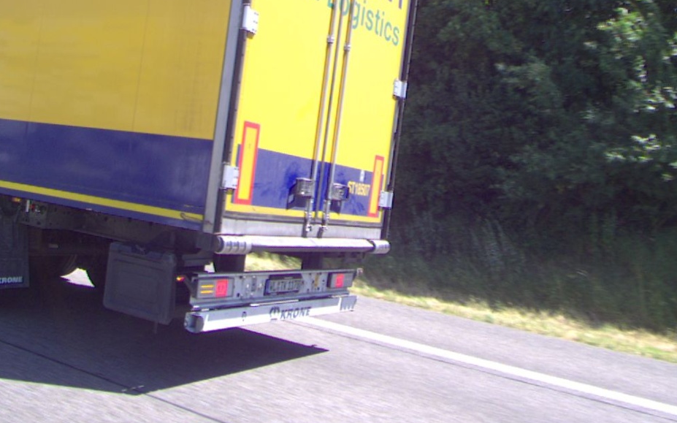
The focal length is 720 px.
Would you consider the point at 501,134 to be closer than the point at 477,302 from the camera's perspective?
No

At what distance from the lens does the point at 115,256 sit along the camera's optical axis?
23.3 feet

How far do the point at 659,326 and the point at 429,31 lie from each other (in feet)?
26.8

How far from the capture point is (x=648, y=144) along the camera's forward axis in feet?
40.2

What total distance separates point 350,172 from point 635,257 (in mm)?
10350

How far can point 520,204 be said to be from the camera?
15278mm

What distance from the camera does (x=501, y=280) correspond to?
13.3 meters

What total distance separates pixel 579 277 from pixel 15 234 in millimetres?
9821

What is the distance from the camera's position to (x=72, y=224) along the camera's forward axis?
5.71m

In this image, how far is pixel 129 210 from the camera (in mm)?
5172

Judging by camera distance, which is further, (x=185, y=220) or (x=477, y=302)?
(x=477, y=302)

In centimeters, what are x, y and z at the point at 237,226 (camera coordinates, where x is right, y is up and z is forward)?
(-66, -10, 468)

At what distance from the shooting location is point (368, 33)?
13.7 ft

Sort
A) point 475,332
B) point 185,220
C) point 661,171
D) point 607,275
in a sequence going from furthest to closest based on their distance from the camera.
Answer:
point 607,275 → point 661,171 → point 475,332 → point 185,220

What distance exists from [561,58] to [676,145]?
3.68m

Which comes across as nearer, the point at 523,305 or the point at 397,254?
the point at 397,254

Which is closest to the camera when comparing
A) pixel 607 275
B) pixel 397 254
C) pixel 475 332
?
pixel 397 254

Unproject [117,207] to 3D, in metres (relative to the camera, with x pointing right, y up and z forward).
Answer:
(-1.63, 0.03, 5.26)

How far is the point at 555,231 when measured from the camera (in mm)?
15155

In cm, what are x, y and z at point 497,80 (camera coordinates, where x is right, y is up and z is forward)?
(337, 268, 1533)

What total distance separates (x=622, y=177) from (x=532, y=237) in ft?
7.11

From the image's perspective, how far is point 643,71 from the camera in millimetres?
13379

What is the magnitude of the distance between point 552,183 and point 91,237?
36.1ft
